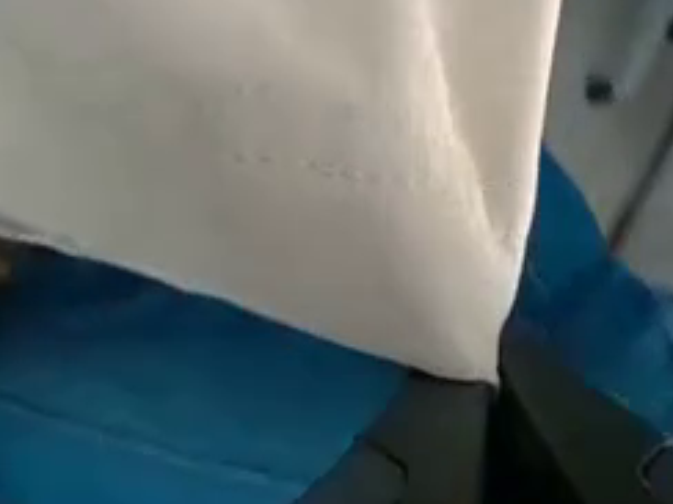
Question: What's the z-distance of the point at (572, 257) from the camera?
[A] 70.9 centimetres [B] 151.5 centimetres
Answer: A

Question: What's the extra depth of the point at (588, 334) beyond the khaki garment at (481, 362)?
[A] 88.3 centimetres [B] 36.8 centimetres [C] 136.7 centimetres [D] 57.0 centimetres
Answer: D

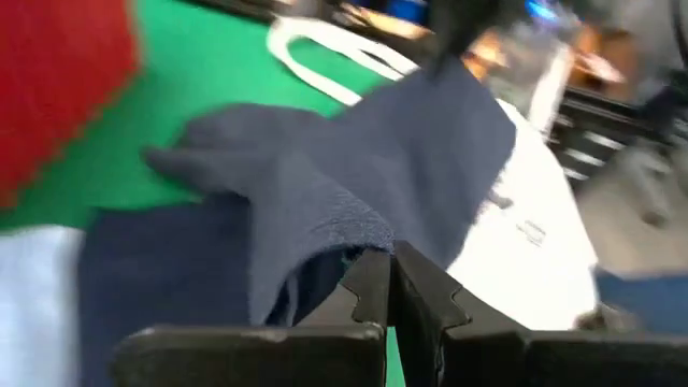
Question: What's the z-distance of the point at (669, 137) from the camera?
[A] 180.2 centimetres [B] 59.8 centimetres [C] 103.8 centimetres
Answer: B

